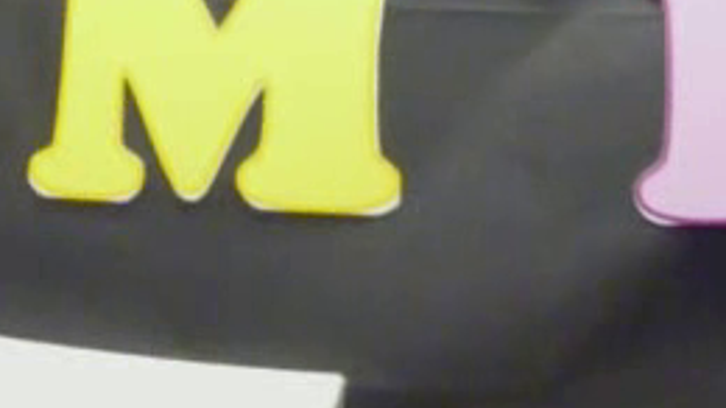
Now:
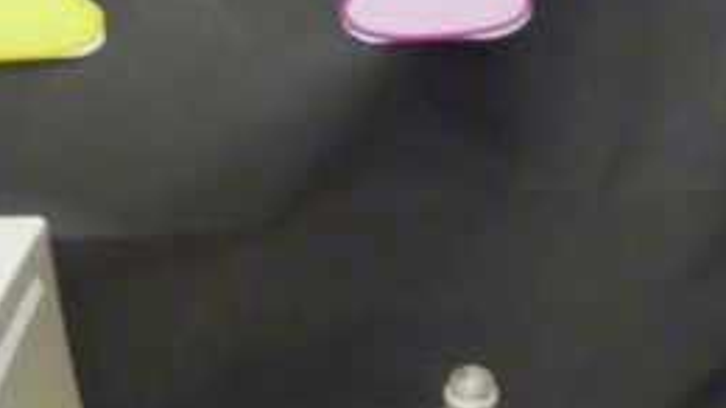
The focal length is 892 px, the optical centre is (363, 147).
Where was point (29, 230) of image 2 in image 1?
[331, 389]
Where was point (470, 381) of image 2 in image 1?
out of view
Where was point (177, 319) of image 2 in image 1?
out of view
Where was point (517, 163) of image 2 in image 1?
out of view
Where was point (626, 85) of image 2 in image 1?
out of view
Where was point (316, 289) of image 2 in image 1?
out of view
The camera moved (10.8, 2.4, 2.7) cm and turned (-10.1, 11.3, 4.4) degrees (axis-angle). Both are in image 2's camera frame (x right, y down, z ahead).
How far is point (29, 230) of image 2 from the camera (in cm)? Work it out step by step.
Match in image 1: (331, 389)
Lens distortion: too large to triangulate
Estimated depth ≈ 67.1 cm
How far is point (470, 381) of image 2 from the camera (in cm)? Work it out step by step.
Match in image 1: out of view, so can't triangulate
Estimated depth ≈ 53.2 cm
